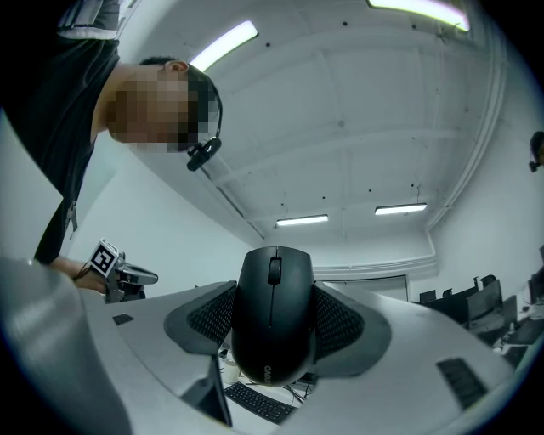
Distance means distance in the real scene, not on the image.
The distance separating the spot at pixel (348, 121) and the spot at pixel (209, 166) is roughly 3.06 m.
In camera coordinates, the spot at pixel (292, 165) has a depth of 2.50 m.
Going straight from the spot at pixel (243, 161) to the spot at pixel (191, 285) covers 2.72 m.
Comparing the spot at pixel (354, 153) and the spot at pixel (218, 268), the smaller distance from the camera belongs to the spot at pixel (354, 153).
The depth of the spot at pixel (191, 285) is 2.02 m.
